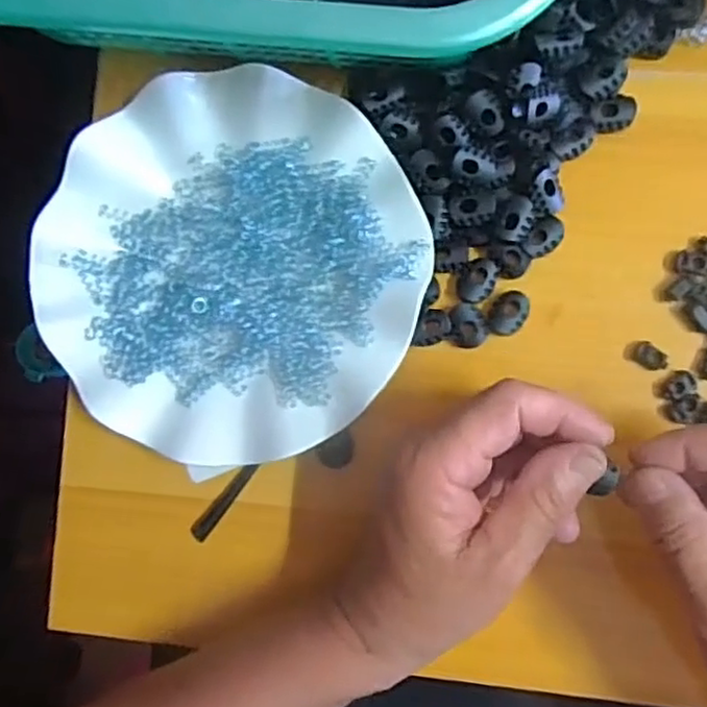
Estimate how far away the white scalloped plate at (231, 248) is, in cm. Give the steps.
Opposite edges: (231, 67), (231, 470)
Real size ≈ 19.4 cm
Size in the image = 470 − 67 = 403 px
Focal length ≈ 710 px
Distance from the camera = focal length × real size / size in the image = 710 × 19.4 / 403 = 34.2 cm
